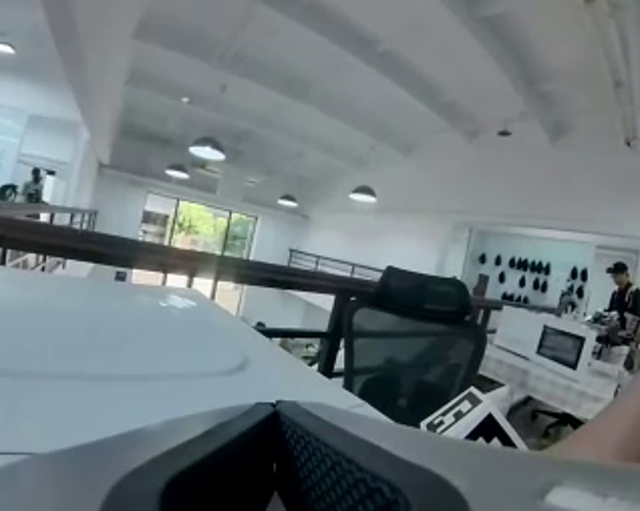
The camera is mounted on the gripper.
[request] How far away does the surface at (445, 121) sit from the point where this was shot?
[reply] About 456.8 cm.
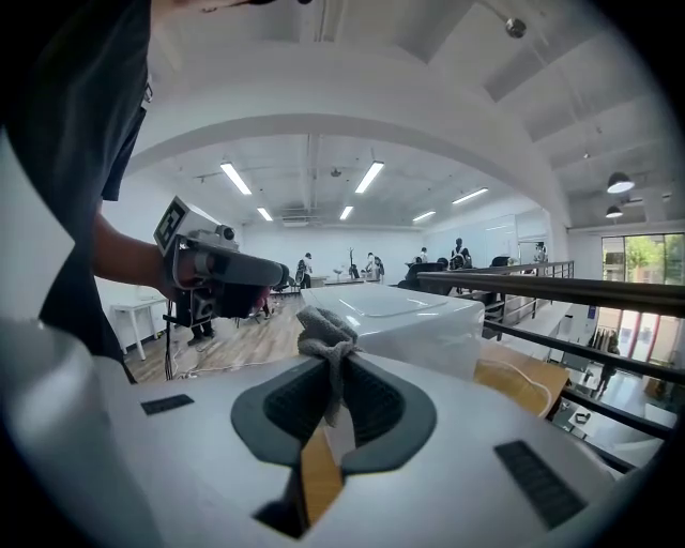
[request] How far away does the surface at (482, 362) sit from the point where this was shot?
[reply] About 40.6 cm.
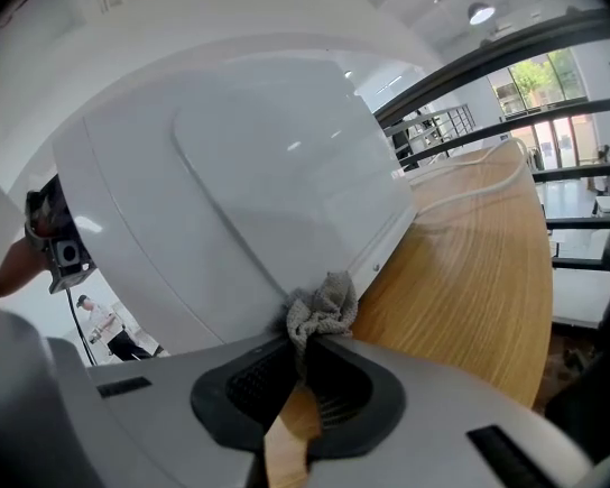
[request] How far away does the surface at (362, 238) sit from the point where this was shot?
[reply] About 15.2 cm.
